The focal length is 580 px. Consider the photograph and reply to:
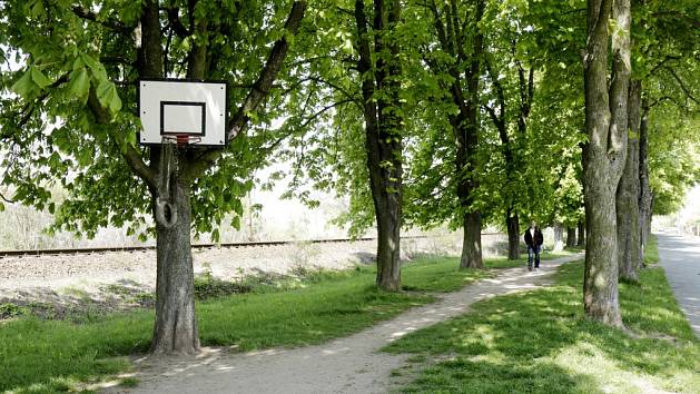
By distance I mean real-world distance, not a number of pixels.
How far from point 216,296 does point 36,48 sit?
1427 centimetres

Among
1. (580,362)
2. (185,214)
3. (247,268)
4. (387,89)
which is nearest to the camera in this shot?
(580,362)

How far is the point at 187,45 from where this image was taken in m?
8.94

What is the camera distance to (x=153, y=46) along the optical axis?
950 cm

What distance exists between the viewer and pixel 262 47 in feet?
32.6

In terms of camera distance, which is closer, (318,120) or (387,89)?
(387,89)

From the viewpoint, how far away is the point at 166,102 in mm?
8849

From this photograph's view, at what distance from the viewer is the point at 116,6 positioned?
8.06 meters

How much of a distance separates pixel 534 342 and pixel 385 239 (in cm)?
714

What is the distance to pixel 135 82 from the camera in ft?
29.1

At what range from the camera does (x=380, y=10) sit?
51.4 ft

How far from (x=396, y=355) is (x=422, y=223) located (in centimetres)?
1377

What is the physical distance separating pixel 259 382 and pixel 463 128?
16.5 m

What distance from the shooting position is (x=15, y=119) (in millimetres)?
9534

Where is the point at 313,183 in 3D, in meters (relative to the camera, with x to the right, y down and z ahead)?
(-1.10, -0.41, 17.39)

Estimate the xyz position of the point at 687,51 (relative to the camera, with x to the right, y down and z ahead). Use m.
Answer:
(8.15, -3.51, 14.09)

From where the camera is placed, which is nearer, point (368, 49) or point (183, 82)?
point (183, 82)

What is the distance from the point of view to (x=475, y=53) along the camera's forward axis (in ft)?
70.6

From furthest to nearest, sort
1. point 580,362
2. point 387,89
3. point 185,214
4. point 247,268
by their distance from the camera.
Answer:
point 247,268 > point 387,89 > point 185,214 > point 580,362

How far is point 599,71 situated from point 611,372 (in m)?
5.63

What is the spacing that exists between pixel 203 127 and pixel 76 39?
360 centimetres

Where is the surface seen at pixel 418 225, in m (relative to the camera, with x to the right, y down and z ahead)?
(2.71, 1.11, 22.89)

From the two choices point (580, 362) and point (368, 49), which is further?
point (368, 49)
